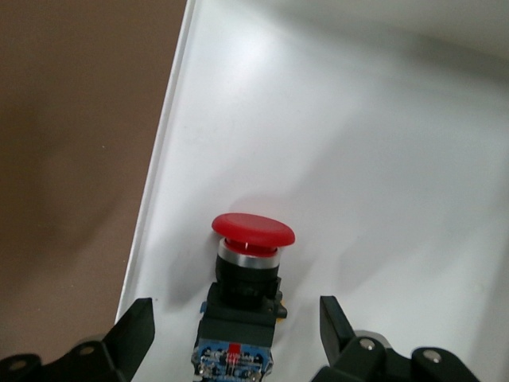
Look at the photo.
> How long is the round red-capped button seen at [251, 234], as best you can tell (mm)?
about 37 mm
